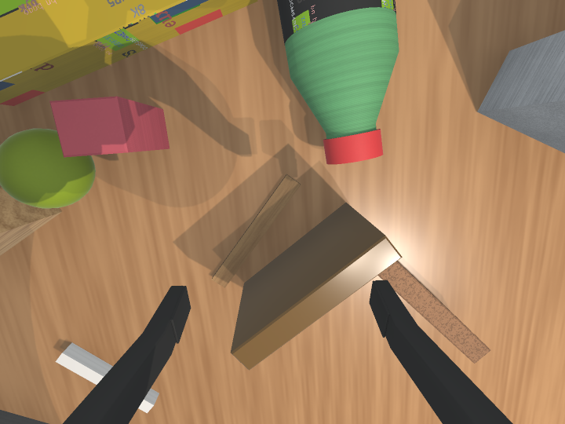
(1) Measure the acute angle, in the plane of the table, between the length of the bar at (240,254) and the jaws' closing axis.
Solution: 53 deg.
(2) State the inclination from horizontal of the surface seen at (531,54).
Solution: 90 deg.
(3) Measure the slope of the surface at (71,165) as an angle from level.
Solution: 64 deg.
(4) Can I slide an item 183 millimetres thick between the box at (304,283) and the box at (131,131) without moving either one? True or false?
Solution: False.
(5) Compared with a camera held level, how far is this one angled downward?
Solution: 76 deg.
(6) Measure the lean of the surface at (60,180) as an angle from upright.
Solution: 40 deg.
